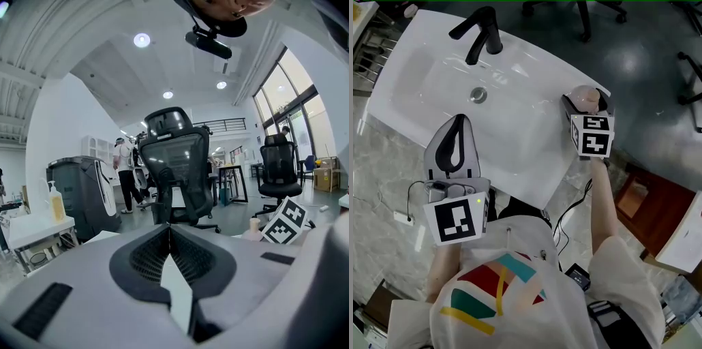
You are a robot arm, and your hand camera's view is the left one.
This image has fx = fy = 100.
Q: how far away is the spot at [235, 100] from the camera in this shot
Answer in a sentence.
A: The spot at [235, 100] appears at a camera distance of 5.04 metres.
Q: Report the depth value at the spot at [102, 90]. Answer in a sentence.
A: From where the picture was taken, the spot at [102, 90] is about 3.99 metres away.
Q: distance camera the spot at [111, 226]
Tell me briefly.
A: The depth at the spot at [111, 226] is 1.16 metres.
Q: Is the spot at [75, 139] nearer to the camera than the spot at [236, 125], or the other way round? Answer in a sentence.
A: Comparing the spot at [236, 125] and the spot at [75, 139], the smaller distance from the camera belongs to the spot at [75, 139].
